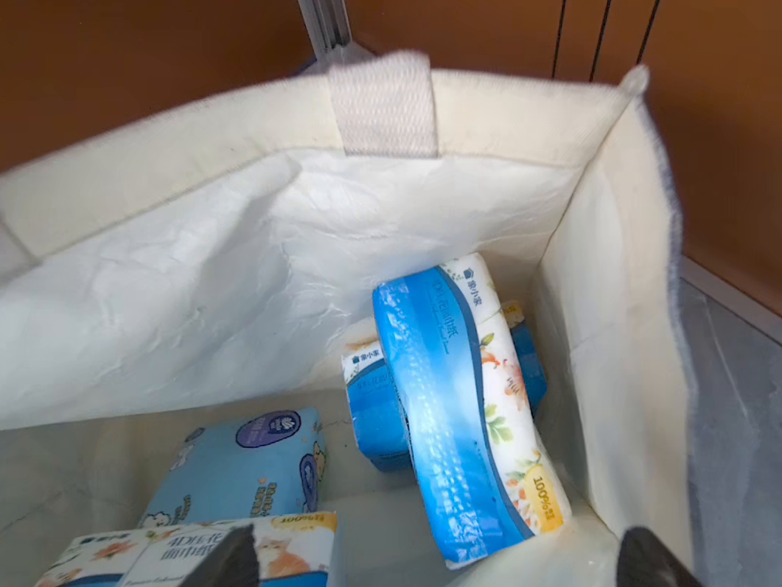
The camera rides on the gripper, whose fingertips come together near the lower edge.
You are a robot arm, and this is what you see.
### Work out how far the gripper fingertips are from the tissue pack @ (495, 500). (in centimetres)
14.5

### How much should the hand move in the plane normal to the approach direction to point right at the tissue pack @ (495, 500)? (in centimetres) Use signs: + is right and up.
[2.5, -10.3]

